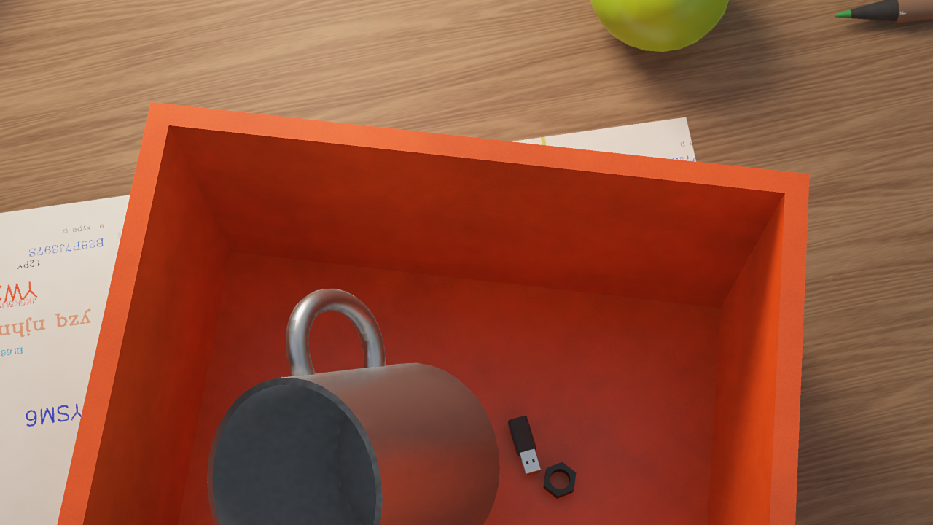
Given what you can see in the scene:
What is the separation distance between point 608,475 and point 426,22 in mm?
296

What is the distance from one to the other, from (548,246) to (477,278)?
0.073m

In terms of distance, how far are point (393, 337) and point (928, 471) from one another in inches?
11.81

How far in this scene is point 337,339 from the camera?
29.87 inches

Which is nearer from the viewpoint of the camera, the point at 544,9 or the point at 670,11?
the point at 670,11

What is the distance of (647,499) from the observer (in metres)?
0.728

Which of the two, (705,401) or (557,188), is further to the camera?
(705,401)

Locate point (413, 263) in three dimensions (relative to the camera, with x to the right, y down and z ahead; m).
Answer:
(-0.029, 0.001, 0.757)

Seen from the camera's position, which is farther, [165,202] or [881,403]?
[881,403]

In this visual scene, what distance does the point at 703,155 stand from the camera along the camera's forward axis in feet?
2.623

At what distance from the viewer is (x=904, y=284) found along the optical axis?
772 mm

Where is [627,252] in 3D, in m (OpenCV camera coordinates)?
(0.083, -0.005, 0.700)

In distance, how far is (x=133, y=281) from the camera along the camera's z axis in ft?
1.949

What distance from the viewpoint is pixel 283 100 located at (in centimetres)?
81.3

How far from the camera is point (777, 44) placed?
82.4cm

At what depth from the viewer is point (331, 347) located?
757 mm

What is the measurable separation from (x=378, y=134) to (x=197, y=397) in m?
0.206

